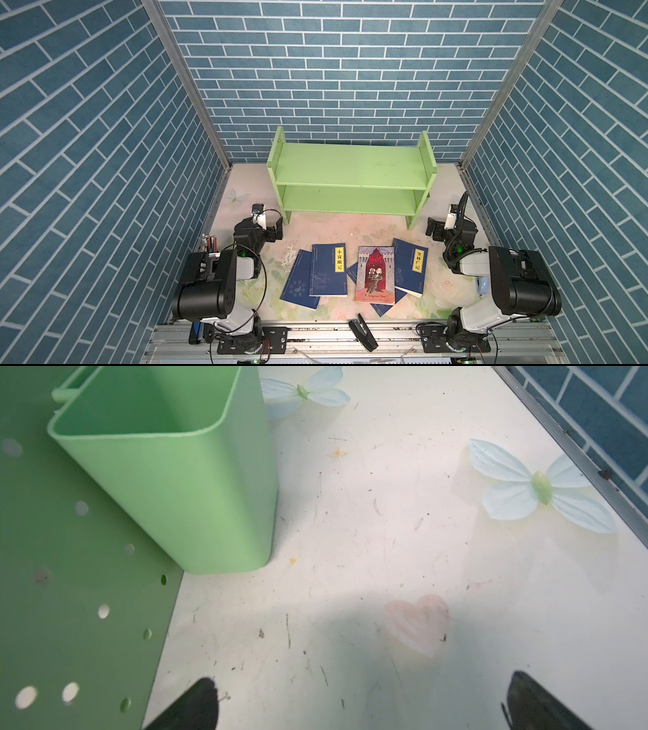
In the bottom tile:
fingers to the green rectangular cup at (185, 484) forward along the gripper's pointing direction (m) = 0.055
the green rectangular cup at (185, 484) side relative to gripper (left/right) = left
